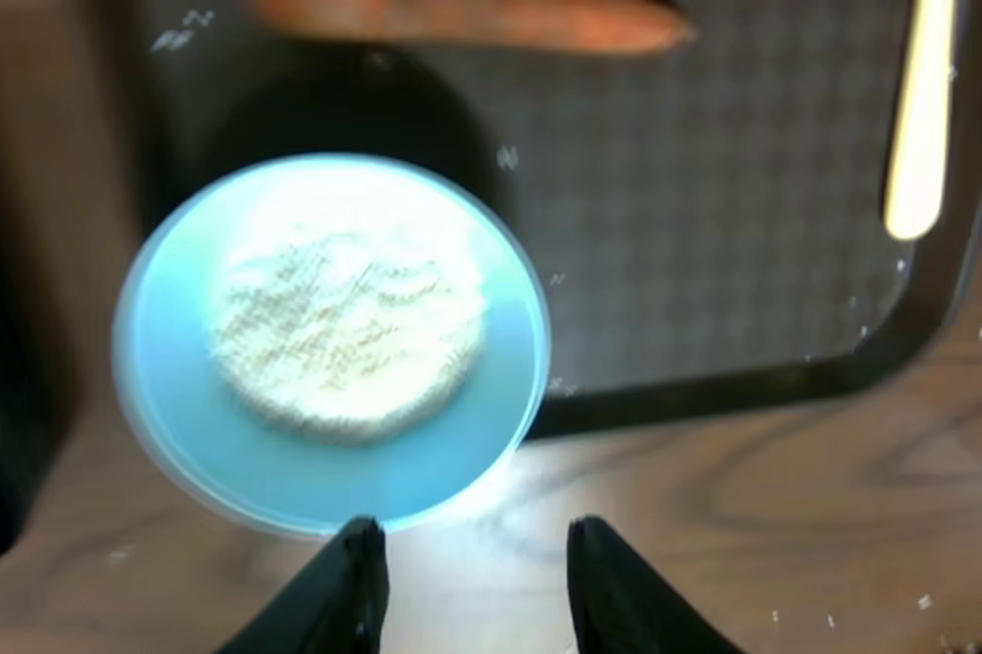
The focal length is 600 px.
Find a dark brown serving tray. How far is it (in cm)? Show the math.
Position in the image: (679, 169)
Endpoints: (569, 56), (569, 432)
Size in the image = 432 − 56 = 376 px
True size ≈ 14.1 cm
Distance from the camera = focal length × true size / size in the image = 600 × 14.1 / 376 = 22.5 cm
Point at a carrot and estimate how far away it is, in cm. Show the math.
Position in the image: (584, 26)
Endpoints: (275, 26), (690, 26)
Size in the image = 690 − 275 = 415 px
True size ≈ 13.2 cm
Distance from the camera = focal length × true size / size in the image = 600 × 13.2 / 415 = 19.1 cm
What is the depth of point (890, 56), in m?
0.210
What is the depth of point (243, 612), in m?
0.265
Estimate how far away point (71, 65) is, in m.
0.176
